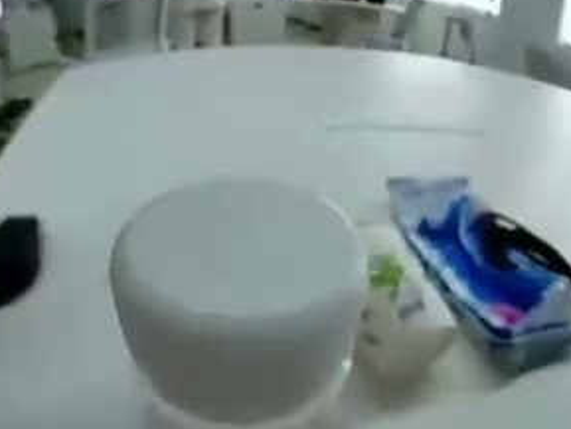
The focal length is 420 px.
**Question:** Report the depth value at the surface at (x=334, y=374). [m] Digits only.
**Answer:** 0.062

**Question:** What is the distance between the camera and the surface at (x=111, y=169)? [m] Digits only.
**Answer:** 0.442

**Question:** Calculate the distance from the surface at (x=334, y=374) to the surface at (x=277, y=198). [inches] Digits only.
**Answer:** 1.1

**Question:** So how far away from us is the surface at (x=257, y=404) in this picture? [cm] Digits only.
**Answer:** 5.7

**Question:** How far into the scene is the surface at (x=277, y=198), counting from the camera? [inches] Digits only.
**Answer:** 2.6

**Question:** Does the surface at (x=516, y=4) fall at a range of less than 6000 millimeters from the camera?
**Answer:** yep

